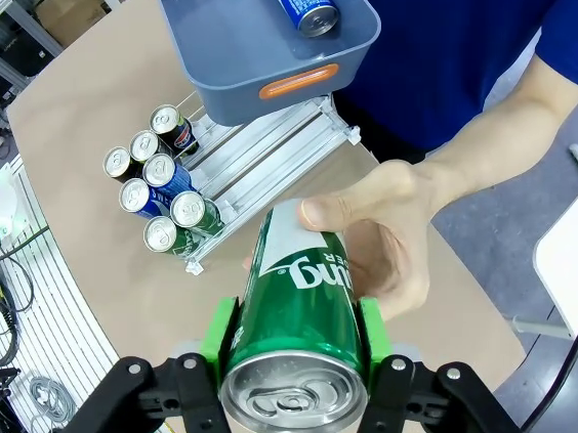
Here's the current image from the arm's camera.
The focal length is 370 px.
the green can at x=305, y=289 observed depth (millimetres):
128
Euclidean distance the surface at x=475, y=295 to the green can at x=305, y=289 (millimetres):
561
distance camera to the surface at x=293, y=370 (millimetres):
104
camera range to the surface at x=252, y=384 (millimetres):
106
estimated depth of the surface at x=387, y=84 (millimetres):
586
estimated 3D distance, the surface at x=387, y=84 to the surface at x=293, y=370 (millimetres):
577
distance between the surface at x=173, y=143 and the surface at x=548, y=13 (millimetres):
588
